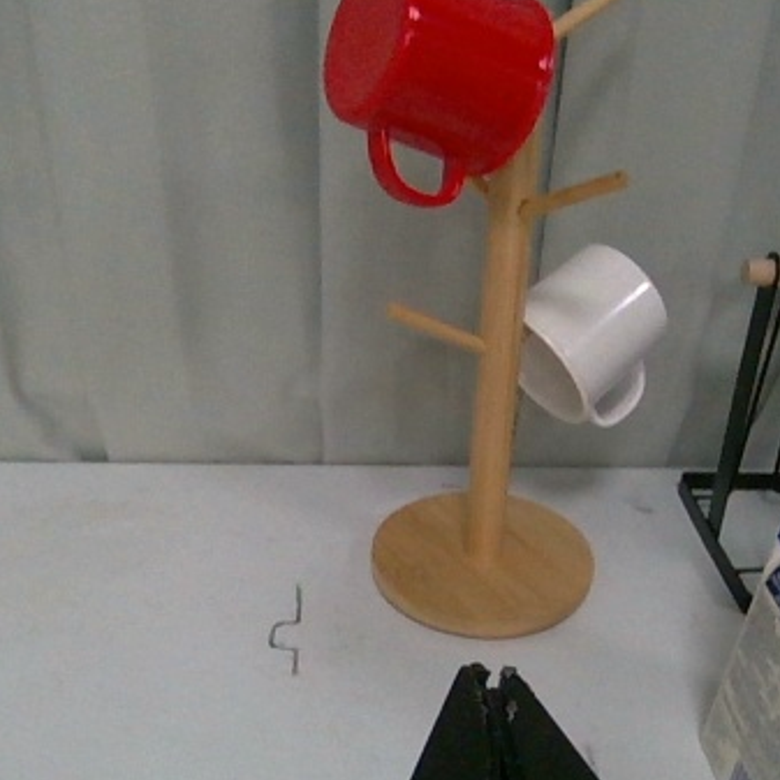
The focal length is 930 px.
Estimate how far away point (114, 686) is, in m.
0.45
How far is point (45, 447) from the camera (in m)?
0.61
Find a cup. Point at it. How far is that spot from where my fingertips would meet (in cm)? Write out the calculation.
Where the fingertips would meet: at (467, 674), depth ≈ 10.2 cm
Cup: at (595, 315), depth ≈ 44.8 cm
Ahead = object depth - fingertip depth = 44.8 - 10.2 = 34.6 cm
Right of the fingertips ≈ 9.3 cm
Down from the fingertips ≈ -10.1 cm
Total distance = √(ahead² + right² + down²) = √(34.6² + 9.3² + (-10.1)²) = 37.2 cm
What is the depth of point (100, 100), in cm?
45.8
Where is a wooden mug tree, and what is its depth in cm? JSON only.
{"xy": [482, 563], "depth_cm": 51.0}
